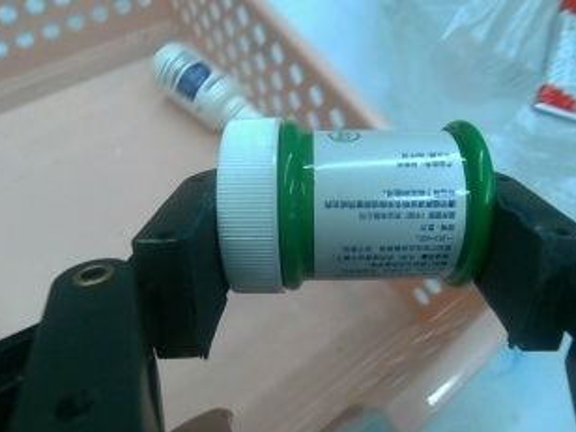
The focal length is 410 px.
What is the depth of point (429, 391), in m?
0.11
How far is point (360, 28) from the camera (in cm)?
29.0
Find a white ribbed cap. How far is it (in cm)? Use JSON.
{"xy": [247, 199], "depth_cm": 8.6}
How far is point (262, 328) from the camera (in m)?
0.20
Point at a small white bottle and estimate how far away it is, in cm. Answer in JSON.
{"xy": [208, 94], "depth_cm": 22.1}
